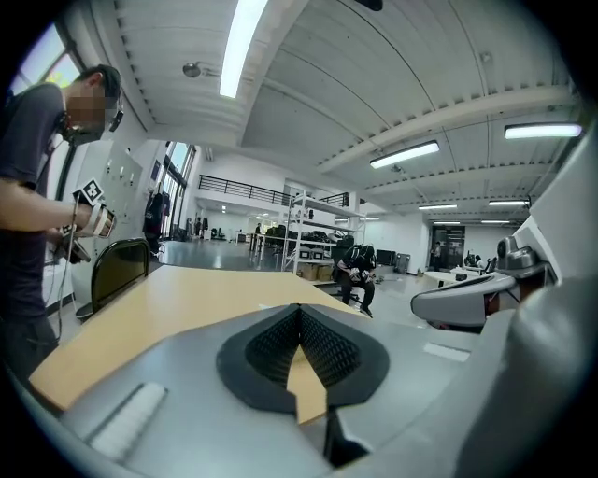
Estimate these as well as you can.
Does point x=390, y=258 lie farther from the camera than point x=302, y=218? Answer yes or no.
Yes

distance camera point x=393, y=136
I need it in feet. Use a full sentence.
The distance from the camera to point x=393, y=136 is 5.0 feet.

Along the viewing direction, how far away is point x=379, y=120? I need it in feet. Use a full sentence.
The range from the camera to point x=379, y=120 is 4.8 feet.

